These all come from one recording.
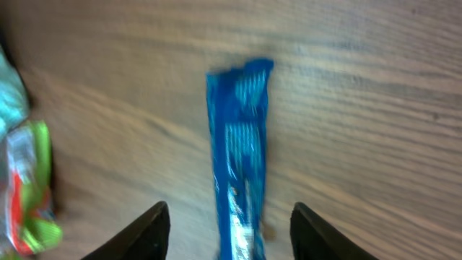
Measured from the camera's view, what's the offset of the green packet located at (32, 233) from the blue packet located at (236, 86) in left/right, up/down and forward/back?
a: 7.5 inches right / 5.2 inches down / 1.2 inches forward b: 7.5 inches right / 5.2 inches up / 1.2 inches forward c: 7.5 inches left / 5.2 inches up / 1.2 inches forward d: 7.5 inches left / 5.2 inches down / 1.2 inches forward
d
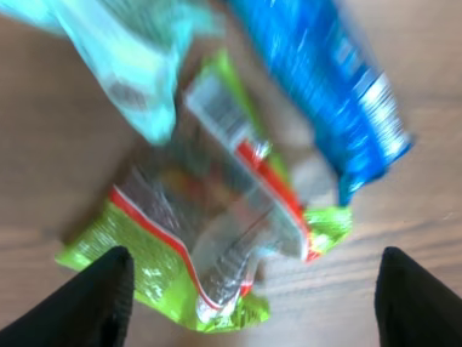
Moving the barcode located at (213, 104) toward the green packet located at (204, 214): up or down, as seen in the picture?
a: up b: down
b
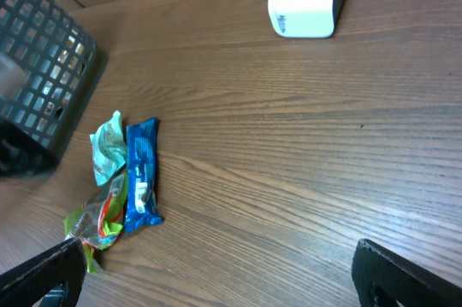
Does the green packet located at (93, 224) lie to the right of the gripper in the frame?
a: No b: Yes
a
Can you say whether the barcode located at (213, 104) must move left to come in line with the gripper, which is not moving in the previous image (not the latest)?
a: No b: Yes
a
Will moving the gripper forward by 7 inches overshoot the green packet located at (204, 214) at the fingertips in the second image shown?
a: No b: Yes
b
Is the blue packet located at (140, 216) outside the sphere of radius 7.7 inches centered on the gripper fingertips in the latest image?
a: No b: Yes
b
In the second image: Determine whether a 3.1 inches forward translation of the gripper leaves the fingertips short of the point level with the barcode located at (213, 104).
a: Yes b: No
a
